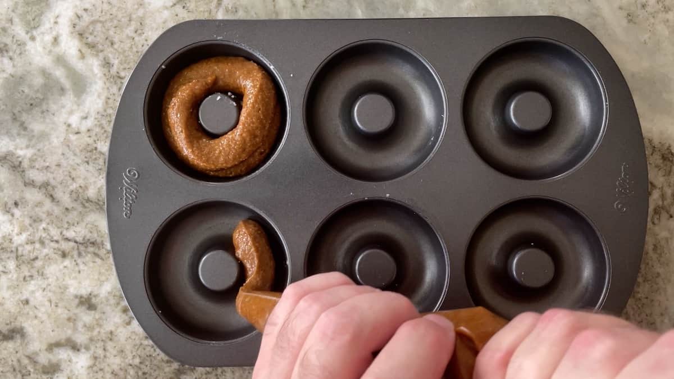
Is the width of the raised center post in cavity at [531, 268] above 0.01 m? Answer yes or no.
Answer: Yes
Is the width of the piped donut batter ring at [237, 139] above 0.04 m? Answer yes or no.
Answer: Yes
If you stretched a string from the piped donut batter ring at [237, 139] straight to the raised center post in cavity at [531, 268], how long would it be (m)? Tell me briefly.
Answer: Around 0.185 m.
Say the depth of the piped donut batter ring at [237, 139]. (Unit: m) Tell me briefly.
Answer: Estimated at 0.376 m.
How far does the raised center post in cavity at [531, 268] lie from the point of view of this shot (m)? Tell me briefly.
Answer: 0.382 m from the camera.
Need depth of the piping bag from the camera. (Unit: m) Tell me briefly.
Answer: 0.349 m.
